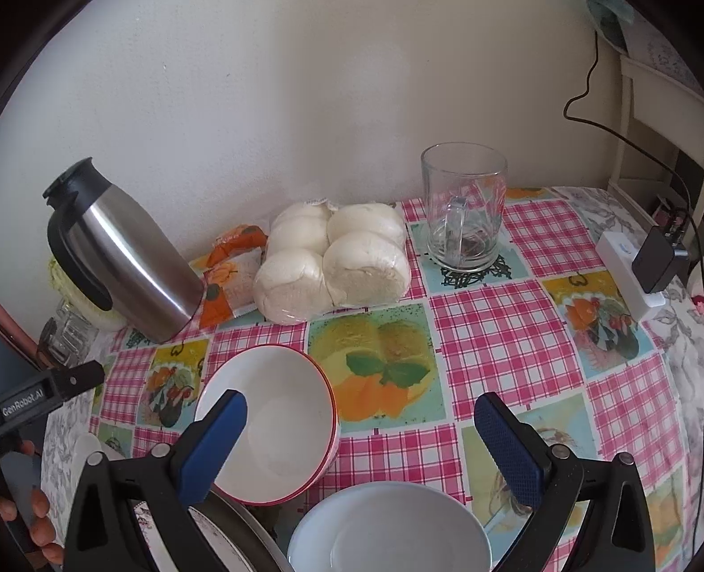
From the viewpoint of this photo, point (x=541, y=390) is 7 inches away.
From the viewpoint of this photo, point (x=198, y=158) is 13 inches away.
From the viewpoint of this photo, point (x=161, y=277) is 12 inches away.
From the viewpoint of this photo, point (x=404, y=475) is 6 inches away.
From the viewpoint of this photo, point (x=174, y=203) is 15 inches away.
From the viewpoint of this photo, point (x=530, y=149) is 13 inches away.
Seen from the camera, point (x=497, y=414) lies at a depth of 3 inches.
